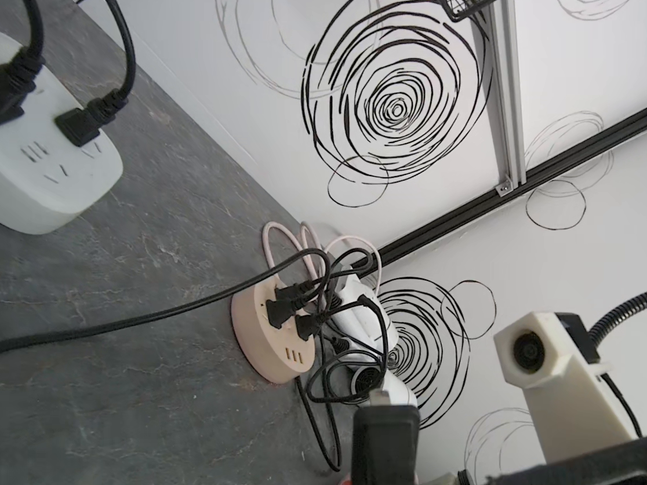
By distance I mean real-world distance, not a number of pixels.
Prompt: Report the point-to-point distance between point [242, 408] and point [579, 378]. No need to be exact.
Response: 277 millimeters.

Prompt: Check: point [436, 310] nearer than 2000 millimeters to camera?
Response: Yep.

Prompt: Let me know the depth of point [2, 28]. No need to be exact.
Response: 335 millimeters.

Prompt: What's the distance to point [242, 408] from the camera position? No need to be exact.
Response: 350 millimeters.

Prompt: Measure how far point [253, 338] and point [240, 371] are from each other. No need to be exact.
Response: 30 millimeters.

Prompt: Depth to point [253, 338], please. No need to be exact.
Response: 383 millimeters.

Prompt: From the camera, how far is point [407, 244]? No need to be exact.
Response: 881 millimeters.

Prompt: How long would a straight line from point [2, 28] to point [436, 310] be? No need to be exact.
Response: 710 millimeters.

